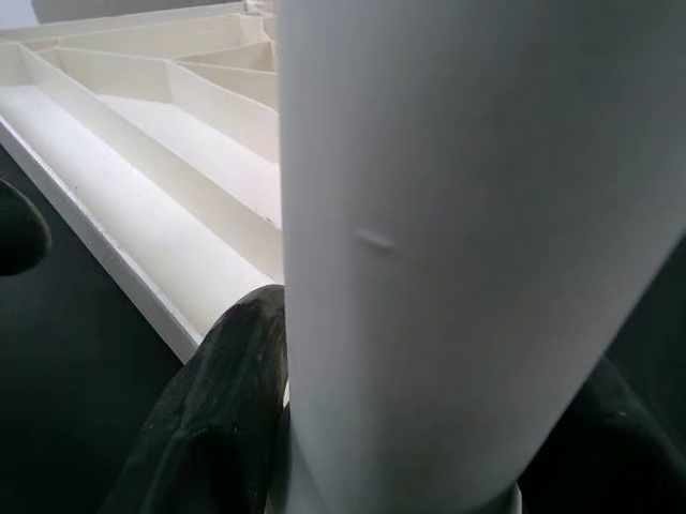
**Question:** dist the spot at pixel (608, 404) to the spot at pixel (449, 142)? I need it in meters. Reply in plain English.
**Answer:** The spot at pixel (449, 142) lies at a distance from the spot at pixel (608, 404) of about 0.042 meters.

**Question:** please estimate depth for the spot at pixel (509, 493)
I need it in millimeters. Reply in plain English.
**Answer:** Looking through the camera, the spot at pixel (509, 493) is about 61 millimeters away.

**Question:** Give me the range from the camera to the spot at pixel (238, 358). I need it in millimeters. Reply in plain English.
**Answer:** From where the picture was taken, the spot at pixel (238, 358) is about 64 millimeters away.

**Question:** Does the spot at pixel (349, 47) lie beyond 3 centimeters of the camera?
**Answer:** yes

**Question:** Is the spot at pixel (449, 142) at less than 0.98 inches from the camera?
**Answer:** no

